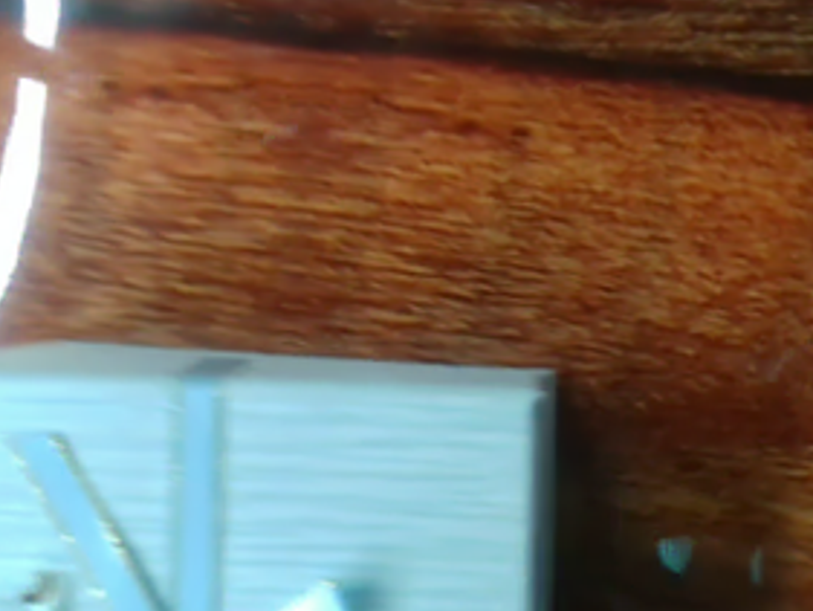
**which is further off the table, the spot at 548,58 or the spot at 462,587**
spot at 462,587

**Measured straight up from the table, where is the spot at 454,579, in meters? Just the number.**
0.075

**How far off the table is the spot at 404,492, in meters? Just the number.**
0.077

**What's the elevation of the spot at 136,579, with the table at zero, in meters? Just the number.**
0.090

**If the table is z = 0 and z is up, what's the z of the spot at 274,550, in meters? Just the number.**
0.084

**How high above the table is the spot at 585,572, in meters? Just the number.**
0.000

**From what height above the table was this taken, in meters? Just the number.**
0.344

